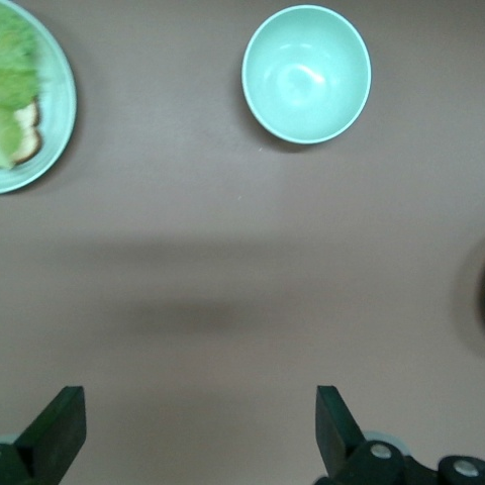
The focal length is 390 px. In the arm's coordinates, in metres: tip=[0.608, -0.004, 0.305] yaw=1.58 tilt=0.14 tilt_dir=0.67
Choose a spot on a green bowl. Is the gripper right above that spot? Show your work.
Green bowl: pixel (307, 73)
Where the gripper would land: (195, 248)
Gap right in the image: about 0.133 m
Gap up in the image: about 0.198 m
Image right, in the arm's axes = (cos(yaw), sin(yaw)) = (cos(1.58), sin(1.58)) = (-0.009, 1.000)
Image up, in the arm's axes = (-sin(yaw), cos(yaw)) = (-1.000, -0.009)
Move = gap right * image right + gap up * image up = 0.133 * (-0.009, 1.000) + 0.198 * (-1.000, -0.009) = (-0.199, 0.131) m
New position = tip + move = (0.608, -0.004) + (-0.199, 0.131) = (0.409, 0.127) m
Distance to move = sqrt((-0.199)^2 + 0.131^2) = 0.238 m
Lined up (within 0.02 m)? 0.238 >= 0.02, so no
